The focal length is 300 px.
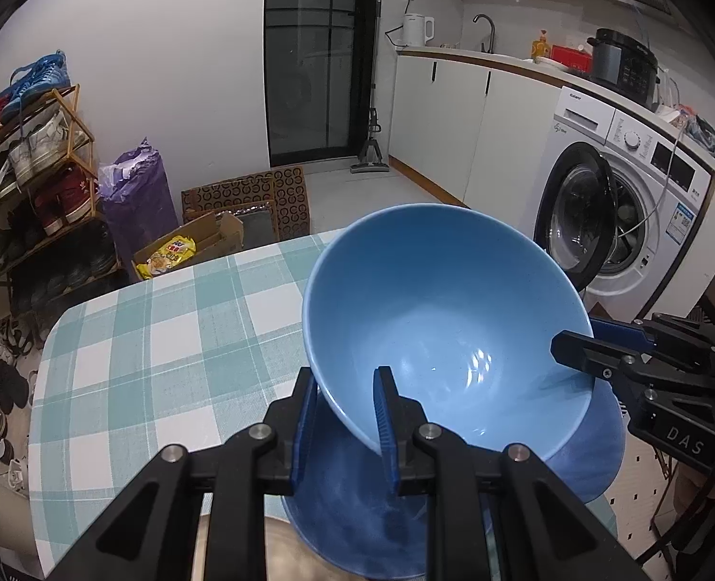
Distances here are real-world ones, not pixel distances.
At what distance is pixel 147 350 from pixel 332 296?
1.045 feet

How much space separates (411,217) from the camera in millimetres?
189

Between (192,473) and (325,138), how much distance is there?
1.97m

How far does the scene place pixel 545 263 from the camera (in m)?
0.17

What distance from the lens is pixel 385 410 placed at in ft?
0.30

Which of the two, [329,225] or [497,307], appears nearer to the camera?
[497,307]

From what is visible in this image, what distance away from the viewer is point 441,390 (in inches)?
7.38

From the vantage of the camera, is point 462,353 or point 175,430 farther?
point 175,430

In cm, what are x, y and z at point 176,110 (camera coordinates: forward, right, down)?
(72.6, -61.3, -62.9)

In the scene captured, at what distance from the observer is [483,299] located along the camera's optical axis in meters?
0.20

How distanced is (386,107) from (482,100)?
796 millimetres

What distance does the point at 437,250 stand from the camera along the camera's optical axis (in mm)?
202

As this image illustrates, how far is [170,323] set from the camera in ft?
1.15

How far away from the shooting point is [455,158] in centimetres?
138.6

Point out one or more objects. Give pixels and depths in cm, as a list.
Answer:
- light blue bowl (444,335): 20.7 cm
- checked tabletop (157,344): 32.3 cm

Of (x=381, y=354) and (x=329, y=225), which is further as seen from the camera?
(x=329, y=225)

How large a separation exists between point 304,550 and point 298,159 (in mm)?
1916

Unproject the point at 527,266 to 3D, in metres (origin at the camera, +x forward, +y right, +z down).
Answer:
(0.180, 0.118, -0.017)
